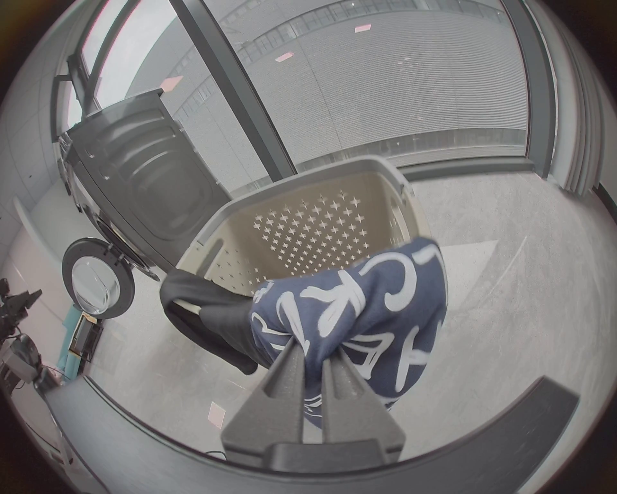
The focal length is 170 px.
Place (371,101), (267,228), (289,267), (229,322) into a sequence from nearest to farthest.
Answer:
(229,322)
(267,228)
(289,267)
(371,101)

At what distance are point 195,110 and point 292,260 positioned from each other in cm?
107.9

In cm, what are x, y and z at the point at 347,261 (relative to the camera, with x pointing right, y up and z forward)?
(10.3, -4.0, 44.3)

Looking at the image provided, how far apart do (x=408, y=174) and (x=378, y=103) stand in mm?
377

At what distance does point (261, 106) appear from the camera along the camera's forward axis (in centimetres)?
67.3

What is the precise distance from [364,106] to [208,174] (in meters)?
0.747

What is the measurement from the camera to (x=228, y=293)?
0.924 feet

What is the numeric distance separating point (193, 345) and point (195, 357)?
2.58 inches

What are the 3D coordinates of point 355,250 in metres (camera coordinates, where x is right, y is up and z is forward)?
(0.114, -0.011, 0.405)

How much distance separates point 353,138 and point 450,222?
597mm

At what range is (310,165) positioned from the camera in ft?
2.953

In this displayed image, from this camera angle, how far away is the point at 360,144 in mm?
759

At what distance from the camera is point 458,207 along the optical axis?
52.2 cm

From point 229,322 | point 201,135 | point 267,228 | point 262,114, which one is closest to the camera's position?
point 229,322

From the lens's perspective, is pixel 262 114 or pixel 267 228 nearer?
pixel 267 228

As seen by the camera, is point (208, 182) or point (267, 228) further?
point (208, 182)

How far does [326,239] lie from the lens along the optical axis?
398 millimetres

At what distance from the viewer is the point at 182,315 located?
0.199 metres

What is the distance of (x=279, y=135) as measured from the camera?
798mm

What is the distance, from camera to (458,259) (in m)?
0.404

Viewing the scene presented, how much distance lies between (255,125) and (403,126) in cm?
69.7

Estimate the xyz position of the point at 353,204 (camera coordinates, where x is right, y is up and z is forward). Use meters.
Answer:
(0.085, 0.082, 0.311)
